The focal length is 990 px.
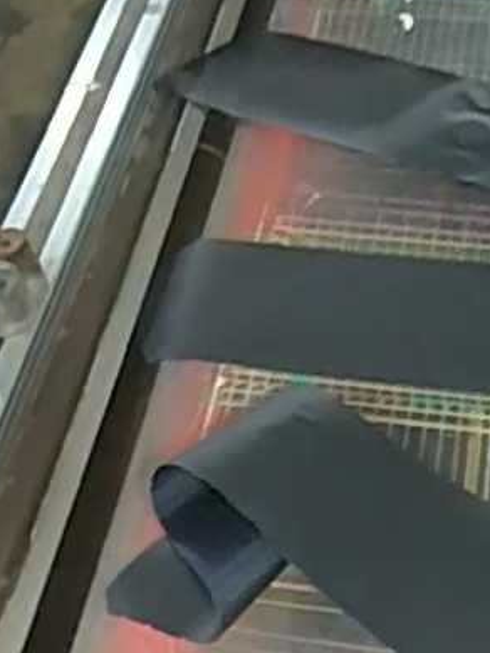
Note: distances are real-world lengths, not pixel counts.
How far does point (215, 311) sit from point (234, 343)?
0.028 meters

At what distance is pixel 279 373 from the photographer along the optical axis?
0.597 metres

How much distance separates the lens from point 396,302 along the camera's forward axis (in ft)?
2.019

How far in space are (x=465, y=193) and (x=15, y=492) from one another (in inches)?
13.44

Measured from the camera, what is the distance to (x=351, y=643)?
489 millimetres

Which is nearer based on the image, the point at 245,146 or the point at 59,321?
the point at 59,321

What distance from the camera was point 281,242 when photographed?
0.662 meters

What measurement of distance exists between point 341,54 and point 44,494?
39.3 cm

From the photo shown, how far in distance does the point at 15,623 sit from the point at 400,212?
35.1 centimetres

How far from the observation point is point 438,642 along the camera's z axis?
19.19 inches

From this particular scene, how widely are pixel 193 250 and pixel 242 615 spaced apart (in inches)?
10.36

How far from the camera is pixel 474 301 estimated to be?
2.006 ft

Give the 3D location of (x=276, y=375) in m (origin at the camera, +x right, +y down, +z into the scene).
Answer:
(0.019, 0.030, 0.597)

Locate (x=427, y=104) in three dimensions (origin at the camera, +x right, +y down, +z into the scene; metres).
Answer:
(0.128, -0.154, 0.709)

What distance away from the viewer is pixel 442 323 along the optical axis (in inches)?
23.73

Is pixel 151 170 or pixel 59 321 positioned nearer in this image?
pixel 59 321

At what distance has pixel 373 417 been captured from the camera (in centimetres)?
56.9

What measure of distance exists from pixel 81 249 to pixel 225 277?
0.093 metres

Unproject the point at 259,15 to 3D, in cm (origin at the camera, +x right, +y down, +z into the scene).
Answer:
(1.3, -23.4, 79.3)

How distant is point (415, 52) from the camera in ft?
2.421
